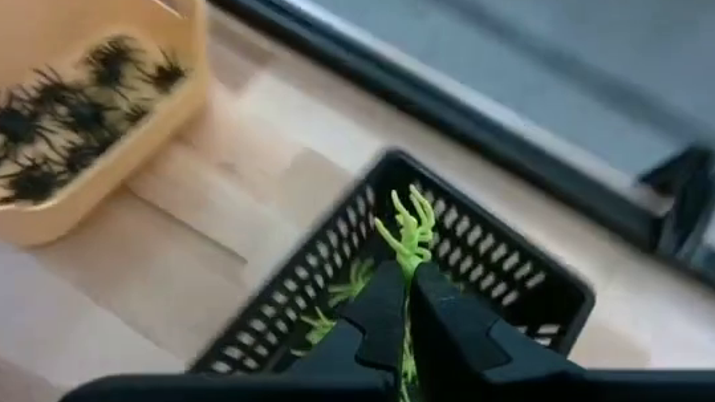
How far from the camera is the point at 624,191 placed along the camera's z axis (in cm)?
25.1

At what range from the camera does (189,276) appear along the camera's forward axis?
22.1 cm

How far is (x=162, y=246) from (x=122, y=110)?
0.08m

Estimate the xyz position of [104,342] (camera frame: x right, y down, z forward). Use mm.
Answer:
(-119, 67, 204)

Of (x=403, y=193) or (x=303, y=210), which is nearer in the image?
(x=403, y=193)

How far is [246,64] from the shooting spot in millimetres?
280

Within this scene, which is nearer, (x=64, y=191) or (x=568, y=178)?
(x=64, y=191)

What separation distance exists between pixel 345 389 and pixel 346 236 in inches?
6.77

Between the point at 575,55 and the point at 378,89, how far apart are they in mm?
1019

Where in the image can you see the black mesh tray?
(508, 289)

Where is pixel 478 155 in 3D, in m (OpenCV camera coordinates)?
(0.075, -0.028, 0.265)

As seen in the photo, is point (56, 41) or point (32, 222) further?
point (56, 41)

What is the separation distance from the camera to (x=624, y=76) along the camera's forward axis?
1066 millimetres

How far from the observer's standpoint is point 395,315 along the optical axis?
0.249 feet

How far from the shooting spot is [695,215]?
22.7 centimetres

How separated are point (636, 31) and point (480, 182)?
3.897ft

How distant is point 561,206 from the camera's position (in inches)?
10.21

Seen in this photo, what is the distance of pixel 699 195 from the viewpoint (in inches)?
9.14
